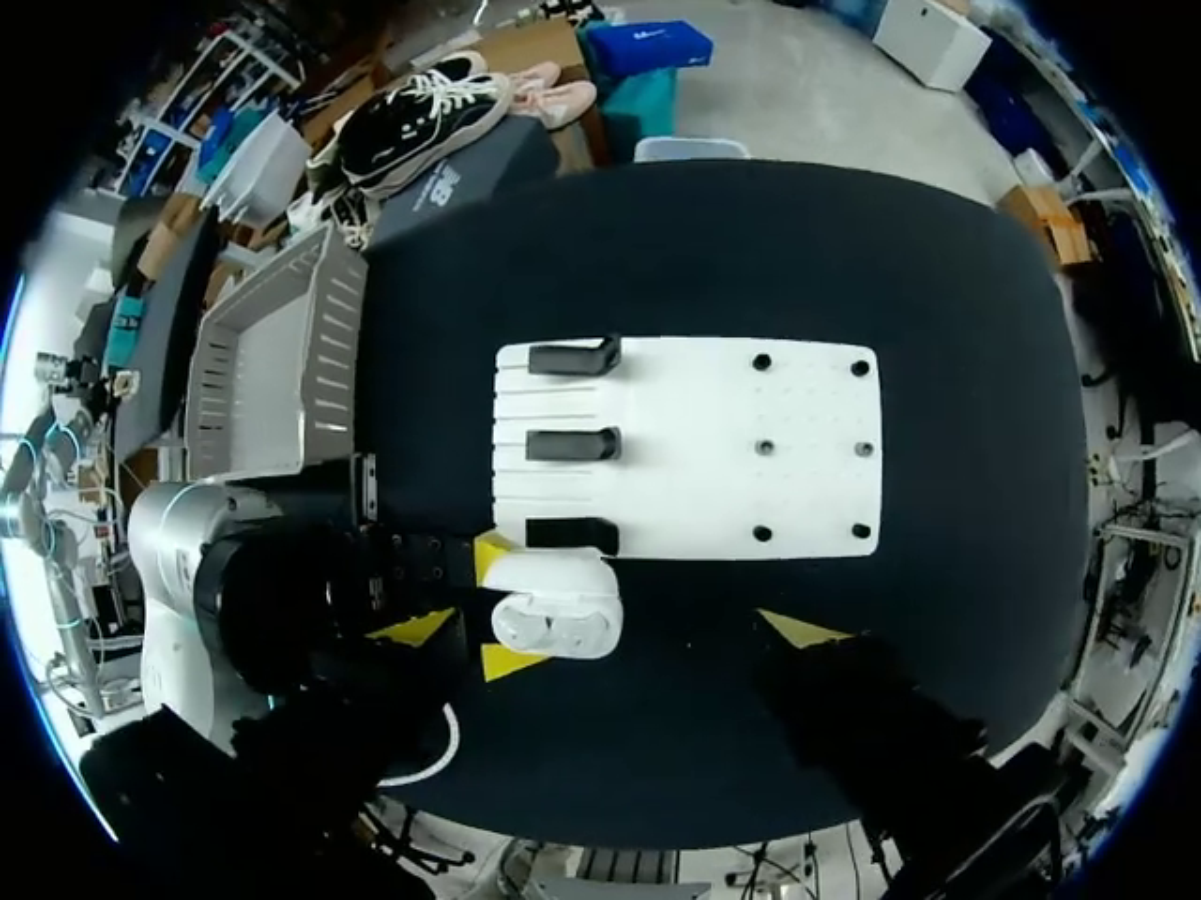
Width of the white perforated board near (x=695, y=482) please. (in centimetres) -> Approximately 15.9cm
What's the distance from my viewpoint to the white perforated board near (x=695, y=482)? (in centimetres) -> Approximately 27.4cm
